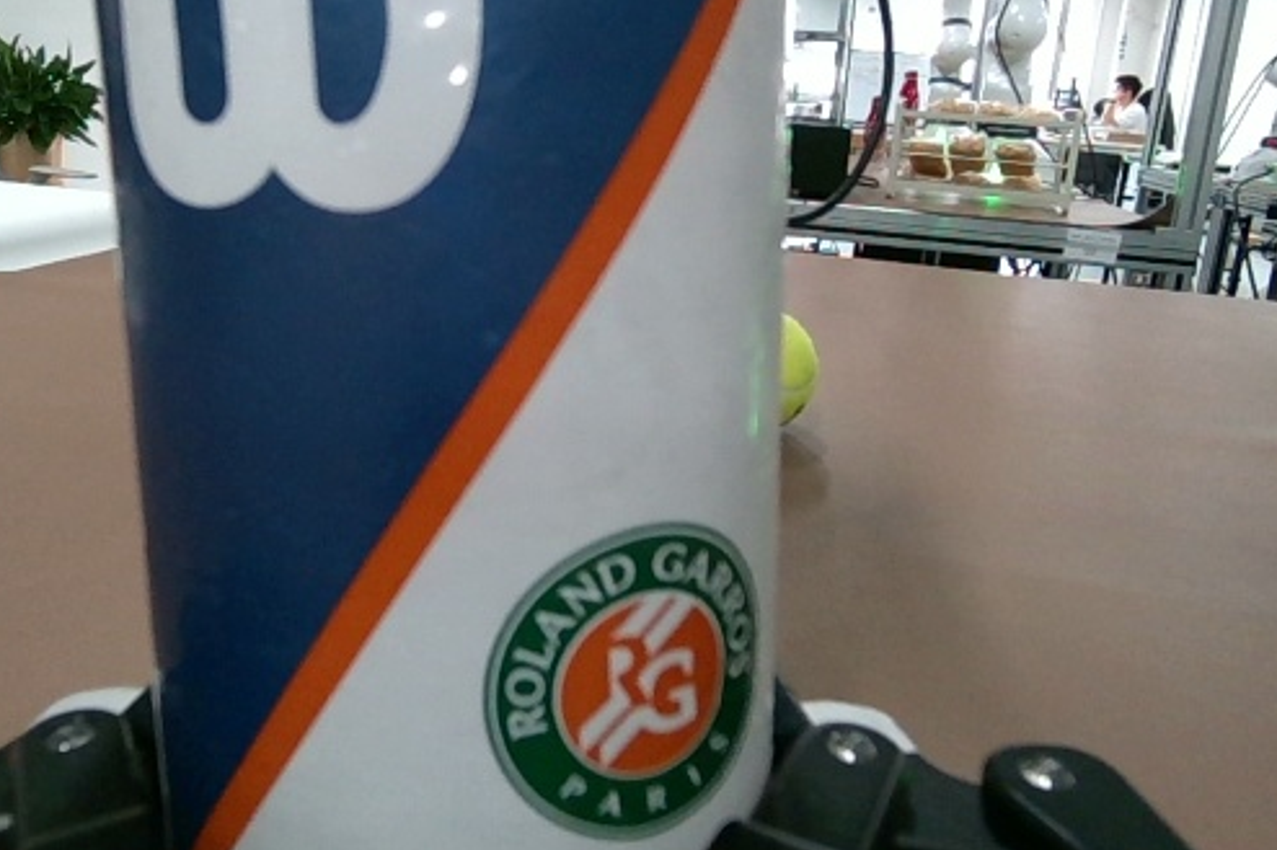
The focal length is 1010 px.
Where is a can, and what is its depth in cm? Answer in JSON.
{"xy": [443, 251], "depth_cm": 7.4}
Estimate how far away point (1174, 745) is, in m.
0.282
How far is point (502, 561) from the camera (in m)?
0.079
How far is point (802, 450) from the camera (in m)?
0.505
